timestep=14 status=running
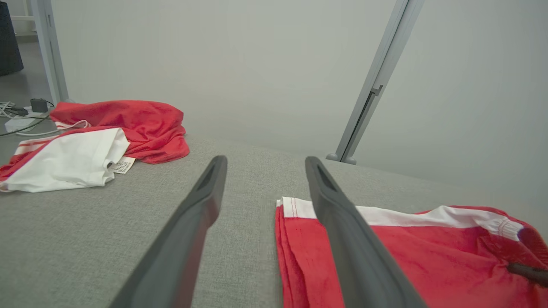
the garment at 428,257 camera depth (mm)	245
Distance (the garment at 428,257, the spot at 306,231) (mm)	152
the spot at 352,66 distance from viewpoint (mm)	622
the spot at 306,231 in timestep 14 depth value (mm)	250
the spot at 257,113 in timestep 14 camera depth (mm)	707
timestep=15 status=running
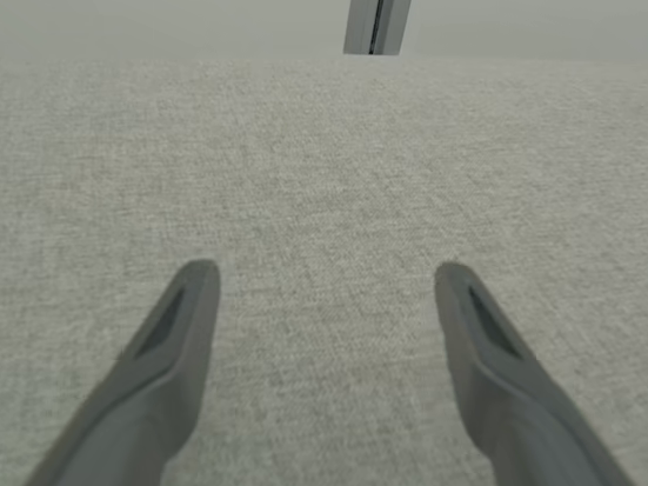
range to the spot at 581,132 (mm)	229
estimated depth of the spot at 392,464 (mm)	108
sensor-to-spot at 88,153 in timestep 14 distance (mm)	272
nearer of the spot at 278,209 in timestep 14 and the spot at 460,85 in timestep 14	spot at 278,209 in timestep 14
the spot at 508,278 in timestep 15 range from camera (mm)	151
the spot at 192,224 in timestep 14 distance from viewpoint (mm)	68
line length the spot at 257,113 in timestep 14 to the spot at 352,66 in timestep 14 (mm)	329
